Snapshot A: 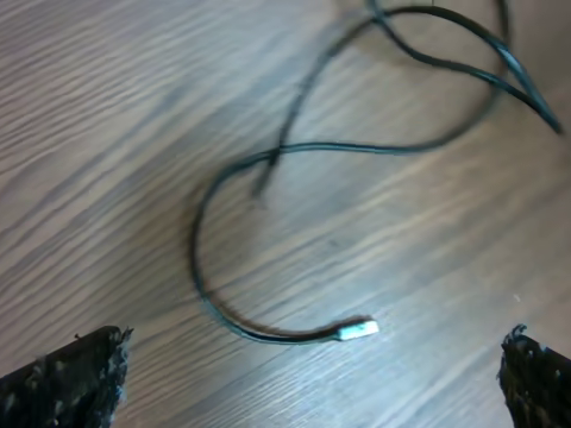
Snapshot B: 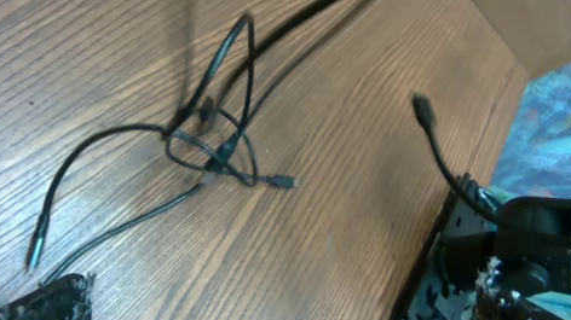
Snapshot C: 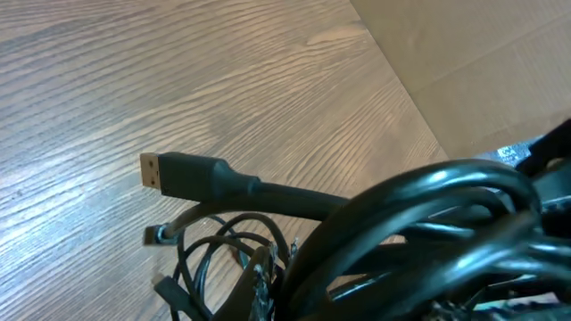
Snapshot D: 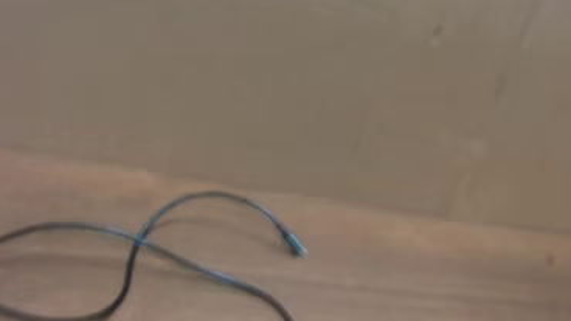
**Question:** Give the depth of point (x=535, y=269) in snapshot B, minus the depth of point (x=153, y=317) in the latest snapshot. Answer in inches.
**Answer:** -2.7 inches

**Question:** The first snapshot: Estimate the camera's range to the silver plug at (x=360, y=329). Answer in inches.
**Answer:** approximately 11.3 inches

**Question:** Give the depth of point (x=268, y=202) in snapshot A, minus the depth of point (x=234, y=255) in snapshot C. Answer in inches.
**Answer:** -2.8 inches

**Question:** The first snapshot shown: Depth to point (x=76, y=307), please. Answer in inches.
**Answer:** approximately 10.3 inches

